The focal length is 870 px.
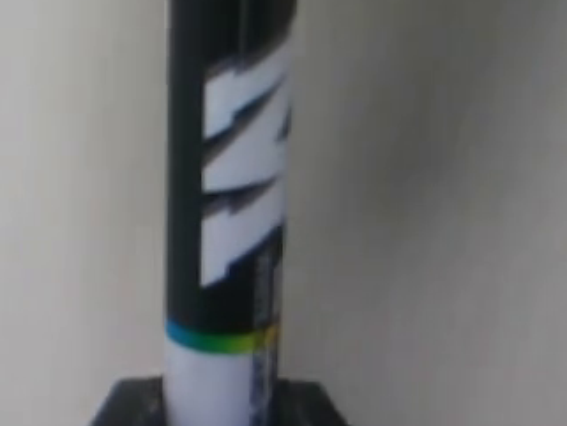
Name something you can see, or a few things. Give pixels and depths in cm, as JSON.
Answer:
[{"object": "marker", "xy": [226, 186], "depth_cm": 8.9}]

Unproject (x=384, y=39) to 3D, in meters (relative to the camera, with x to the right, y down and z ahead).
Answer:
(0.014, -0.025, 0.128)

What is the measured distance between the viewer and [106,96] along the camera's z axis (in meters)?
0.155

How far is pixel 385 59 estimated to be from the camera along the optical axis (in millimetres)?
128

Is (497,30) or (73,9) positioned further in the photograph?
(73,9)

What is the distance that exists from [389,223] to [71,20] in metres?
0.072

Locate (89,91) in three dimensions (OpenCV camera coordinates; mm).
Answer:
(-36, -22, 157)

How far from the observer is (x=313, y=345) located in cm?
13.6

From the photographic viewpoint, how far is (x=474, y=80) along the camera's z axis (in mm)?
121

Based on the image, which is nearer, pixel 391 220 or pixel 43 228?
pixel 391 220

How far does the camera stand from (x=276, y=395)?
10.8 centimetres

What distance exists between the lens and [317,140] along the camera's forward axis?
0.439 ft

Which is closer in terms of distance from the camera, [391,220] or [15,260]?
[391,220]

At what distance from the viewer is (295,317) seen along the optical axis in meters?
0.137

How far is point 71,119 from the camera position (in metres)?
0.160

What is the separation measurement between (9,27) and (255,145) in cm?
9.8

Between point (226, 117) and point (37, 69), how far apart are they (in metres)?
0.089

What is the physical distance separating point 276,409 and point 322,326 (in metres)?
0.031
